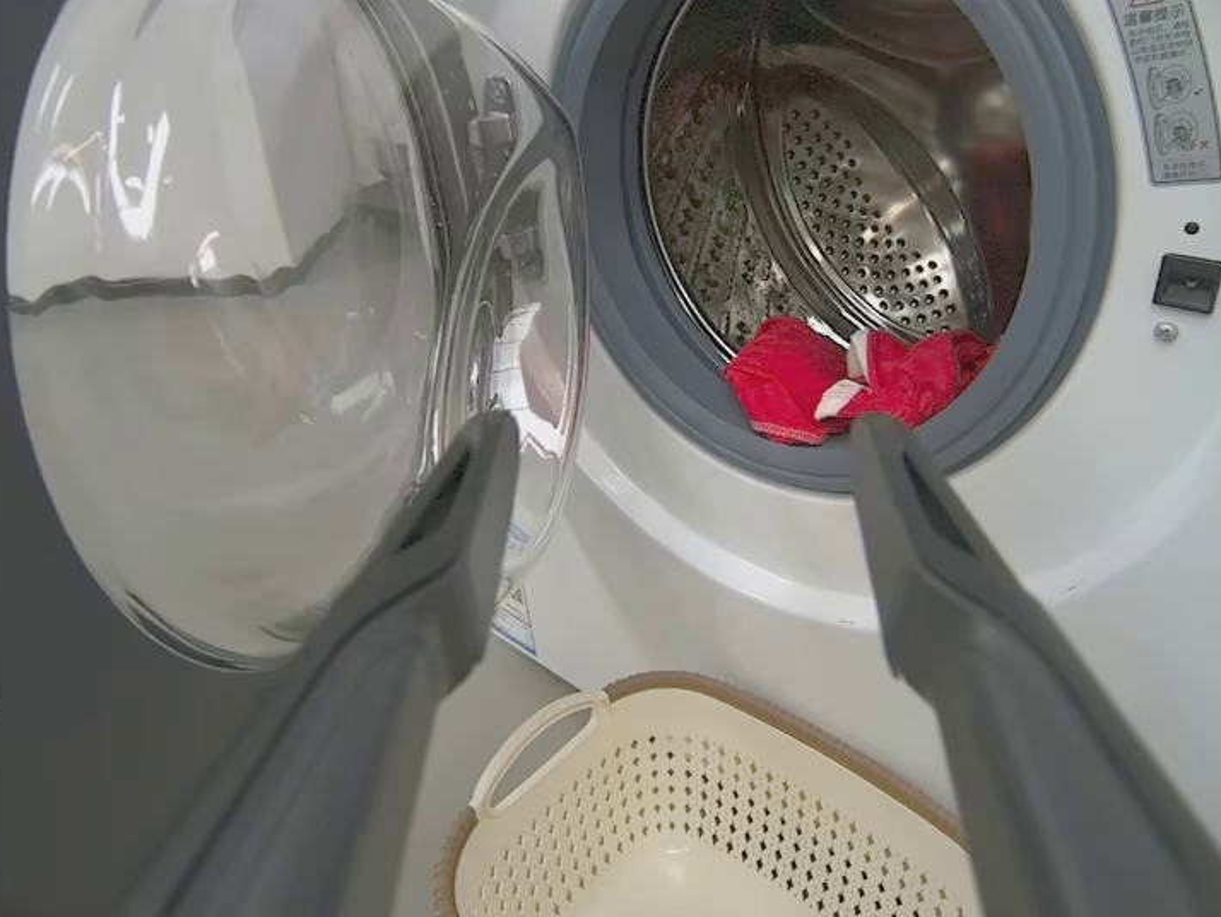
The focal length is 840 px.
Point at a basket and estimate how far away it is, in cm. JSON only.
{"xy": [700, 808], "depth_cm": 62.3}
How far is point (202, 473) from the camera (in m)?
0.257
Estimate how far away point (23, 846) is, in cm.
21.4
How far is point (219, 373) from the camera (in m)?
0.256
